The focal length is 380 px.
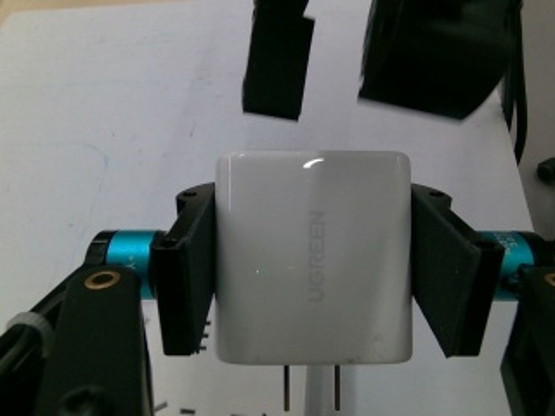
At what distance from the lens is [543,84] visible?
51.18 inches

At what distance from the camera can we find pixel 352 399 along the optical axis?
19.9cm

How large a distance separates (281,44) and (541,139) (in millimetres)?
1352

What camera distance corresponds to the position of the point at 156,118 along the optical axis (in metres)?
0.319

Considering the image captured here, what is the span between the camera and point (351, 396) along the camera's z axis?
0.655 feet

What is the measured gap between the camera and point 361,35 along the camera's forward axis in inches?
13.37

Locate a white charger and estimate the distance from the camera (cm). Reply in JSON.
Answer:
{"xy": [313, 257], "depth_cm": 8.9}

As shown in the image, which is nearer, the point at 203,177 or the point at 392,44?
the point at 392,44

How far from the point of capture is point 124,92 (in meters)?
0.340

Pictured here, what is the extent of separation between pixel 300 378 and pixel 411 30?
0.163m

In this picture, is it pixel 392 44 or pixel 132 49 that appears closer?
pixel 392 44

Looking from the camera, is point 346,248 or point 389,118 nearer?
point 346,248

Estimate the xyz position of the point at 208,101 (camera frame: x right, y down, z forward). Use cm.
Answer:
(-5.9, -9.1, 32.2)

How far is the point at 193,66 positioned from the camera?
0.346m

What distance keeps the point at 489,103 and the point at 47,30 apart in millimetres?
444

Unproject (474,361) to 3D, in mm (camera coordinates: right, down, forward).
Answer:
(105, 82, 201)

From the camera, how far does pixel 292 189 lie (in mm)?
88

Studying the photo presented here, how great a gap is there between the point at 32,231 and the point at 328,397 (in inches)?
9.40
